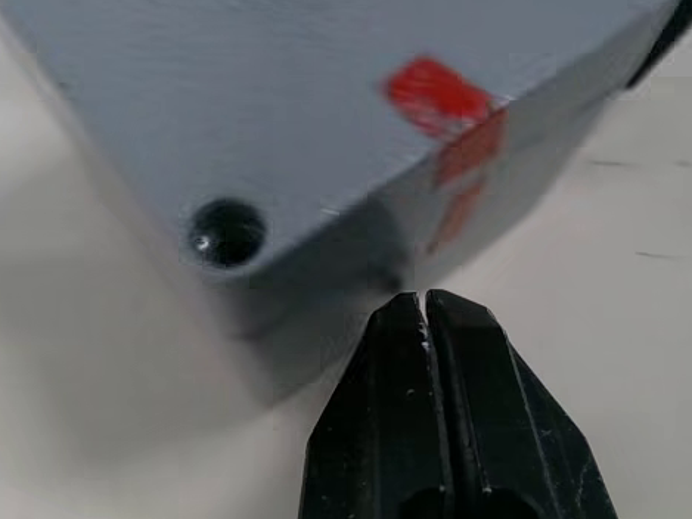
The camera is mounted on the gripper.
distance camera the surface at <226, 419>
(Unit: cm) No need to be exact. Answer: 9
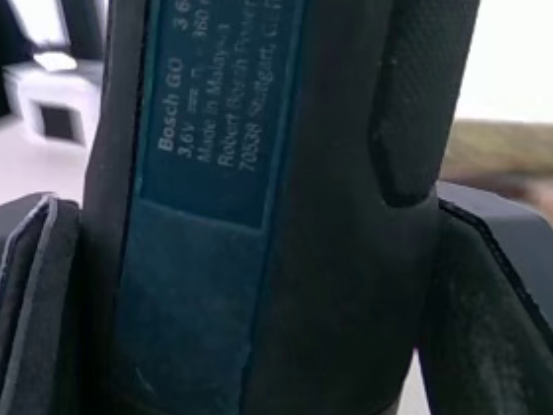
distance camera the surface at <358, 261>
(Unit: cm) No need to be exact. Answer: 7
